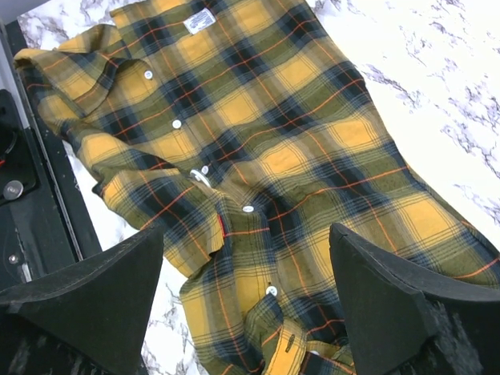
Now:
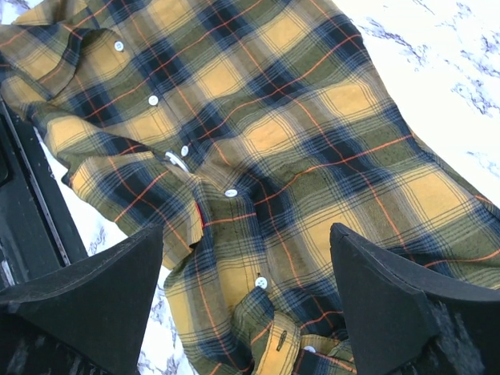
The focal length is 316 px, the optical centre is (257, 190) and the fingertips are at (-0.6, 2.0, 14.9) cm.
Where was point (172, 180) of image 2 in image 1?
[198, 194]
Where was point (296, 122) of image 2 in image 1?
[307, 150]
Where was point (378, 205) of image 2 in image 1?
[378, 225]
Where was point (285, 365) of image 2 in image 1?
[293, 366]
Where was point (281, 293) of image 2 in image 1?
[289, 301]
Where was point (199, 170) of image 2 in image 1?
[219, 187]
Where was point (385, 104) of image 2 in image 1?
[384, 139]
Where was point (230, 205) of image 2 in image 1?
[247, 219]
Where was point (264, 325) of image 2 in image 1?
[274, 328]
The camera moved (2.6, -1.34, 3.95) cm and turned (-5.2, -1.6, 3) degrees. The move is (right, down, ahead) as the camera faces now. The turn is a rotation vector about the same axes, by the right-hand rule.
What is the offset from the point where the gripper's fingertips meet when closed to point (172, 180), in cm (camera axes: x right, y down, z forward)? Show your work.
In image 1: (198, 194)
Lens distortion: small
With the camera's turn undone = (198, 194) rotated by (5.2, 1.6, -3) degrees = (206, 168)
Parallax in x = 206 - 172 = 34 px
Pixels from centre = 206 - 257 = -51 px
Depth = (focal length × move right - pixels from centre × move ahead) / parallax = (316 × 2.6 - (-51) × 3.95) / 34 = (821.6 - (-201.45)) / 34 = 1023.05 / 34 = 30.1 cm
Right of the camera = (x - centre x) × depth / focal length = (172 - 257) × 30.1 / 316 = -8.1 cm
Down from the camera = (y - centre y) × depth / focal length = (180 - 190) × 30.1 / 316 = -1.0 cm
From the fingertips = (right, down, depth) - fingertips = (-8.1, -1.0, 30.1) - (-0.6, 2.0, 14.9) = (-7.5, -3.0, 15.2) cm
Is that point where the fingertips would close? no
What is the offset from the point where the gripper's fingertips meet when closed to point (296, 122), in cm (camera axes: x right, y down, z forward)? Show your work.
In image 1: (307, 150)
Lens distortion: small
With the camera's turn undone = (307, 150) rotated by (5.2, 1.6, -3) degrees = (314, 117)
Parallax in x = 314 - 296 = 18 px
Pixels from centre = 314 - 257 = 57 px
Depth = (focal length × move right - pixels from centre × move ahead) / parallax = (316 × 2.6 - 57 × 3.95) / 18 = (821.6 - 225.15) / 18 = 596.45 / 18 = 33.1 cm
Right of the camera = (x - centre x) × depth / focal length = (296 - 257) × 33.1 / 316 = 4.1 cm
Down from the camera = (y - centre y) × depth / focal length = (122 - 190) × 33.1 / 316 = -7.1 cm
From the fingertips = (right, down, depth) - fingertips = (4.1, -7.1, 33.1) - (-0.6, 2.0, 14.9) = (4.7, -9.1, 18.2) cm
Is that point where the fingertips would close? no
